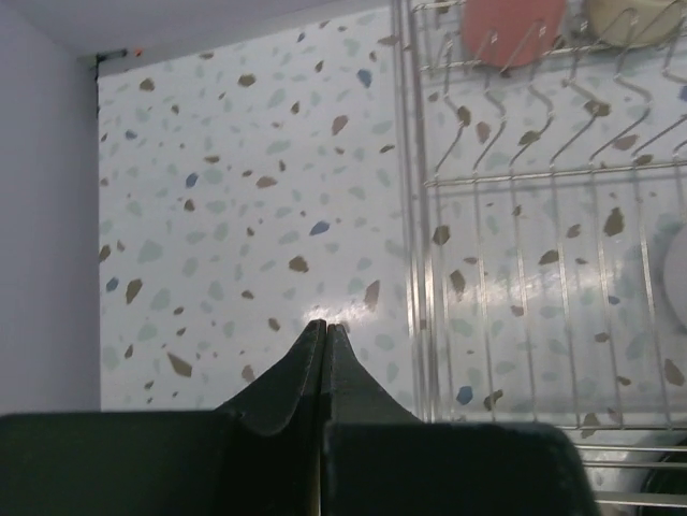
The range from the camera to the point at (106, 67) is 479 millimetres.
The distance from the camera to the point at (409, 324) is 360 millimetres.
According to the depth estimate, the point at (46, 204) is 408 millimetres from the camera.
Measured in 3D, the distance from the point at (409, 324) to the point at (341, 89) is 234 millimetres.
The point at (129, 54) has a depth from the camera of 476 millimetres.
